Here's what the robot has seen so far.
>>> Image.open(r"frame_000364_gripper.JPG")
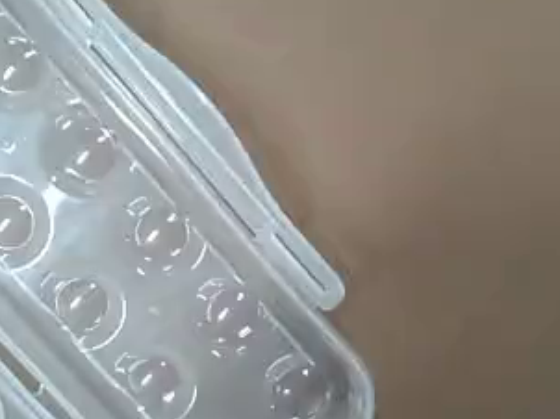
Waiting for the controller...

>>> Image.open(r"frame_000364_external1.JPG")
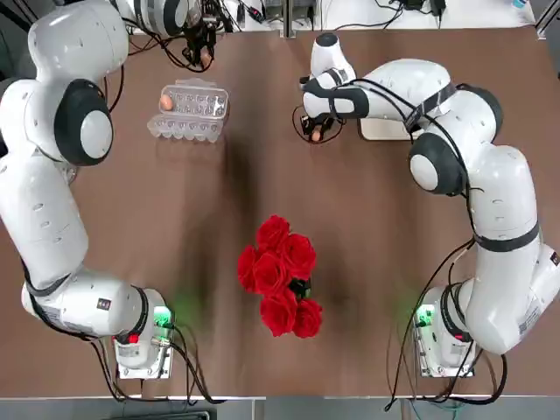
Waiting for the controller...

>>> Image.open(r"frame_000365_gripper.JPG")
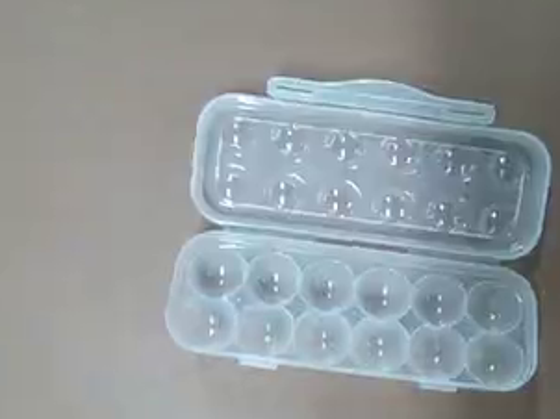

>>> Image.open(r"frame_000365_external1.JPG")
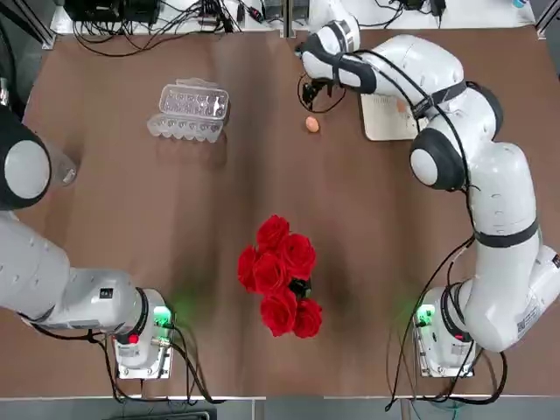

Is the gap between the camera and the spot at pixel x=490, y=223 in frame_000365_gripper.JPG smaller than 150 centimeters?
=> yes
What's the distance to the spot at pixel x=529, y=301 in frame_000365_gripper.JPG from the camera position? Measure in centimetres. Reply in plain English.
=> I'd estimate 60.4 centimeters.
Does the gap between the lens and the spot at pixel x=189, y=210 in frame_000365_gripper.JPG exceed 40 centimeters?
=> yes
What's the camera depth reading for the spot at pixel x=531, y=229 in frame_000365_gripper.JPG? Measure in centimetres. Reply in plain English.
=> I'd say 61.9 centimeters.
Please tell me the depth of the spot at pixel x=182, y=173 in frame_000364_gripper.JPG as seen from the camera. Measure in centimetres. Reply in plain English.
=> I'd say 31.8 centimeters.
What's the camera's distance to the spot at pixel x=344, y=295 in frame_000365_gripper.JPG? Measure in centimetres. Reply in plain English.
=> I'd estimate 61.9 centimeters.
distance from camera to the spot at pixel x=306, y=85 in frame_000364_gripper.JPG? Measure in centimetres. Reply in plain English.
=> The spot at pixel x=306, y=85 in frame_000364_gripper.JPG sits about 32.9 centimeters away.
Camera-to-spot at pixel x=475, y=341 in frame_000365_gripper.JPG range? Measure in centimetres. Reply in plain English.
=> The camera is 59.4 centimeters from the spot at pixel x=475, y=341 in frame_000365_gripper.JPG.
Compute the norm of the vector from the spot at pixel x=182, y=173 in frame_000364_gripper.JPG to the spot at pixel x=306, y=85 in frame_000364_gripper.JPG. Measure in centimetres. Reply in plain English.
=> That's roughly 6.8 centimeters.
